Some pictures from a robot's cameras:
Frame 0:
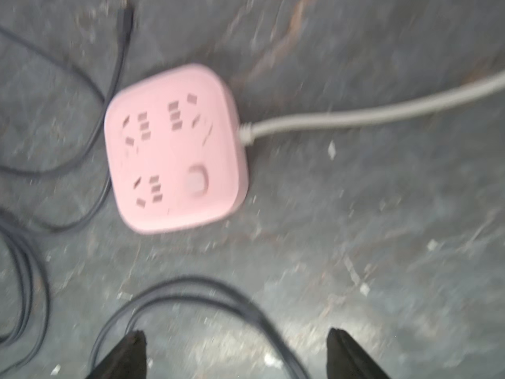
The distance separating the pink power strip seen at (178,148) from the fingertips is 12.3 cm.
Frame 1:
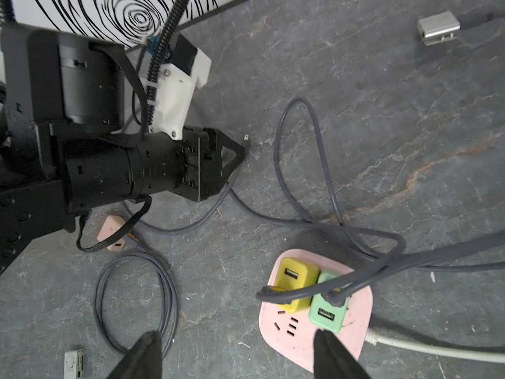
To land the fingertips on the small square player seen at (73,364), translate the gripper 24.7 cm to the left, 30.4 cm down and 18.4 cm forward.
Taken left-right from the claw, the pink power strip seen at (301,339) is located 6.1 cm to the right.
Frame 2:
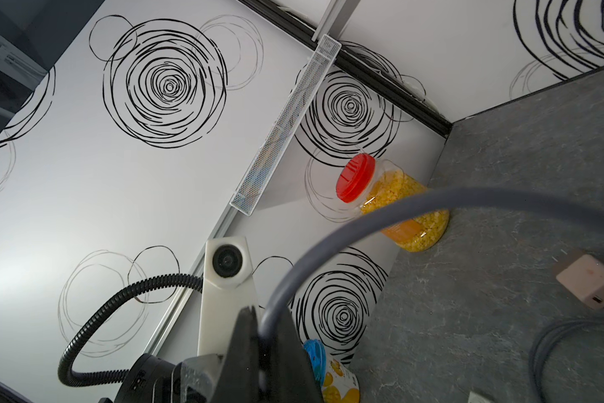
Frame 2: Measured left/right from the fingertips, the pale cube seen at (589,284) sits 34.5 cm to the right.
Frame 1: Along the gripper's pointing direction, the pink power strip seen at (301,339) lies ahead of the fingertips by 11.0 cm.
